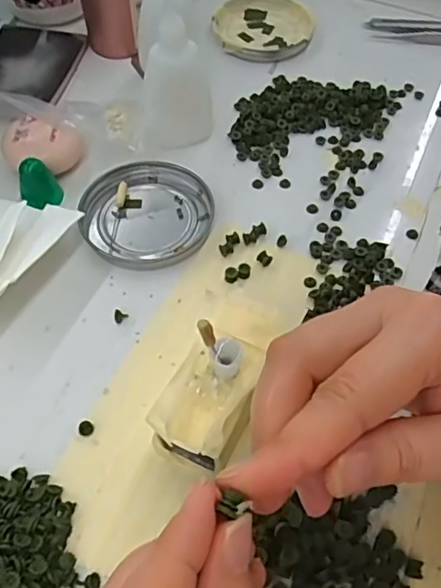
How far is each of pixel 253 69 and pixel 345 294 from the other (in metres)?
0.216

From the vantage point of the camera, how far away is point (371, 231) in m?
0.343

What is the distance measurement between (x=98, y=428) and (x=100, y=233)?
12.1cm

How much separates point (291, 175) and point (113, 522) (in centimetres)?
23.5

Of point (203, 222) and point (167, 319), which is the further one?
point (203, 222)

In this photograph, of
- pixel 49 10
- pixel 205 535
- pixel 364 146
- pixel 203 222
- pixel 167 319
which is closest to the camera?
pixel 205 535

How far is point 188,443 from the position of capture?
23.6cm

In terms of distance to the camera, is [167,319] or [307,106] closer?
[167,319]

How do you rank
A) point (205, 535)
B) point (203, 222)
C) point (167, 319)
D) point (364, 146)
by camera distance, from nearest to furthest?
point (205, 535)
point (167, 319)
point (203, 222)
point (364, 146)

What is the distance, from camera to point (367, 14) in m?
0.475

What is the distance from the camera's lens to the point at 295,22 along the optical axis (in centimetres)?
46.2

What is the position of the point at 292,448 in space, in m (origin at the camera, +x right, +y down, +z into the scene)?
(0.020, 0.043, 0.156)

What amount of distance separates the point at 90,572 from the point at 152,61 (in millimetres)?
276

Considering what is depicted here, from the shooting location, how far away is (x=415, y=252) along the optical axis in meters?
0.335

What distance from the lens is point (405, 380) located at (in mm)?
166

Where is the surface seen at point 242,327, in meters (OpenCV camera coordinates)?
(0.011, 0.016, 0.268)

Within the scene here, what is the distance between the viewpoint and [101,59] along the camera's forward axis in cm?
44.3

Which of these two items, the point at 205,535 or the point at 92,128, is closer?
the point at 205,535

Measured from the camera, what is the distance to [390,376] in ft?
0.541

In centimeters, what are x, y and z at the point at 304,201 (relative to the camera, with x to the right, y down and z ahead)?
(5.4, -5.9, 35.8)

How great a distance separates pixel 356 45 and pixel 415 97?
0.074 metres

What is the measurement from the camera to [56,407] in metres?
0.282

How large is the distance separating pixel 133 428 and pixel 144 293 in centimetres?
7.9
